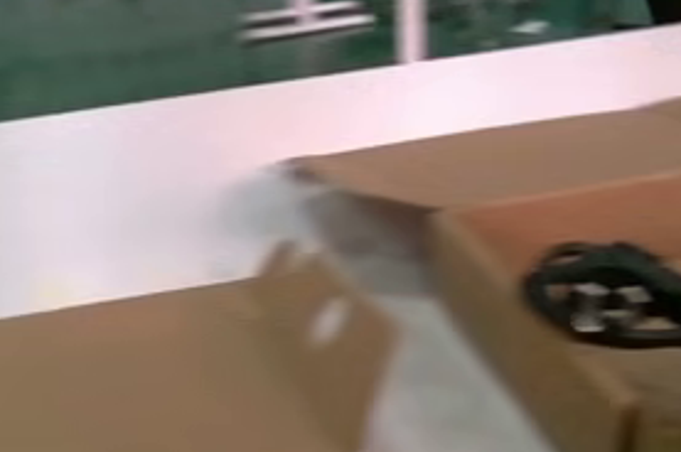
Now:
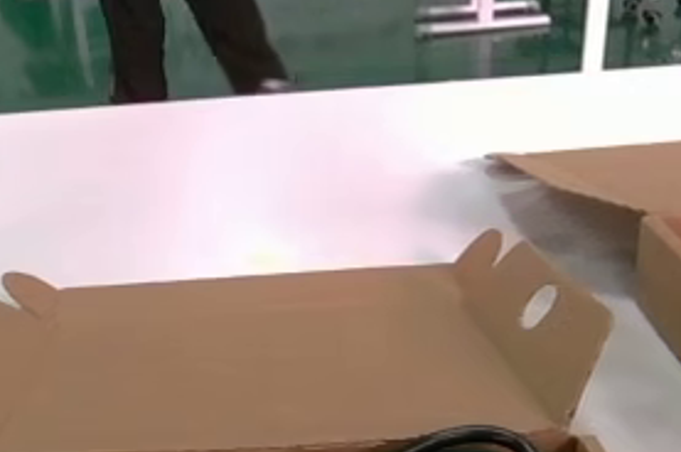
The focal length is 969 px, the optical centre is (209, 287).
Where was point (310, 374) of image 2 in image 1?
[88, 422]
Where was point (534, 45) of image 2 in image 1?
[360, 43]
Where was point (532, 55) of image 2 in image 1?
[358, 53]
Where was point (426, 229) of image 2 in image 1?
[225, 243]
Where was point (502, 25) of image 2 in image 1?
[326, 26]
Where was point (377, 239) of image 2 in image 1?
[172, 259]
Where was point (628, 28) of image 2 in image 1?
[441, 22]
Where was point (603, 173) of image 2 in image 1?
[400, 170]
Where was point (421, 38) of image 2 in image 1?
[247, 43]
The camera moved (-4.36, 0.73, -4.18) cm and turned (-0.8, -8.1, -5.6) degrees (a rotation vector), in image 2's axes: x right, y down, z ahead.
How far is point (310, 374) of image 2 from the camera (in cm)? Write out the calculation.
Same point in image 1: (88, 422)
Lens distortion: small
Corrected for the turn = (88, 422) rotated by (0.8, 8.1, 5.6) degrees = (214, 401)
Shift in x = 214 - 310 = -96 px
Pixels from centre = 214 - 209 = 5 px
Depth = (focal length * move right - pixels from centre * move ahead) / shift = (969 * (-4.36) - 5 * (-4.18)) / (-96) = (-4224.84 - (-20.9)) / (-96) = -4203.94 / (-96) = 43.8 cm
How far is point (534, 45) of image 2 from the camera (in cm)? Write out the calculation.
Same point in image 1: (360, 43)
Lens distortion: small
Corrected for the turn = (360, 43) rotated by (0.8, 8.1, 5.6) degrees = (530, 43)
Shift in x = 530 - 534 = -4 px, too small to triangulate
Depth by eye: about 334.0 cm
